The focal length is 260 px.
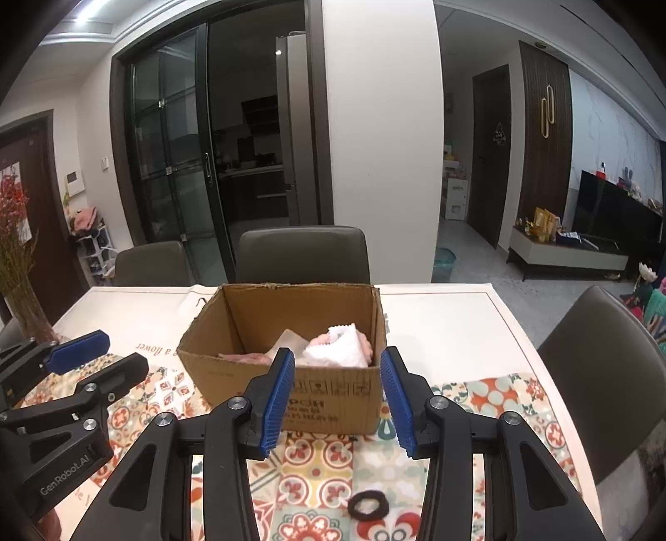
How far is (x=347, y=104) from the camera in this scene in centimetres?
102.4

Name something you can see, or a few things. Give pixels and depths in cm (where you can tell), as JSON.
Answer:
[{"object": "white cloth", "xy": [339, 354], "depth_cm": 29.7}, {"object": "black hair tie", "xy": [369, 505]}]

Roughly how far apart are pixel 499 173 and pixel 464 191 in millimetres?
815

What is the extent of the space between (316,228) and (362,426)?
0.522 m

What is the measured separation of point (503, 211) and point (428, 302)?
241.7 centimetres

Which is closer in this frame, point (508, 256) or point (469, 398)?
point (469, 398)

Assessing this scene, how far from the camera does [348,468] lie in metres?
0.261

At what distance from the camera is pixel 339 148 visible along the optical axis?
1154mm

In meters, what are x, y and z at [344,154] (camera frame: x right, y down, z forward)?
(0.037, -0.663, 1.168)

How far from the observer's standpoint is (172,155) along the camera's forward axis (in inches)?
49.57

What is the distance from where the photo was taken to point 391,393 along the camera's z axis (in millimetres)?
96

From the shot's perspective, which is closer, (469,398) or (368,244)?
(469,398)

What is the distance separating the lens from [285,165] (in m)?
1.441

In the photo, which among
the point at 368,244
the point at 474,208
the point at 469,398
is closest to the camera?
the point at 469,398

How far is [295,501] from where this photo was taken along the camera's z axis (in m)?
0.223

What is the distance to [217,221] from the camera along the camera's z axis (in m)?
1.485

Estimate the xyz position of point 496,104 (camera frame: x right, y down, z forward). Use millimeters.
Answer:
(1732, -1985, 1848)

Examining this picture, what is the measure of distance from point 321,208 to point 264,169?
6.980 feet
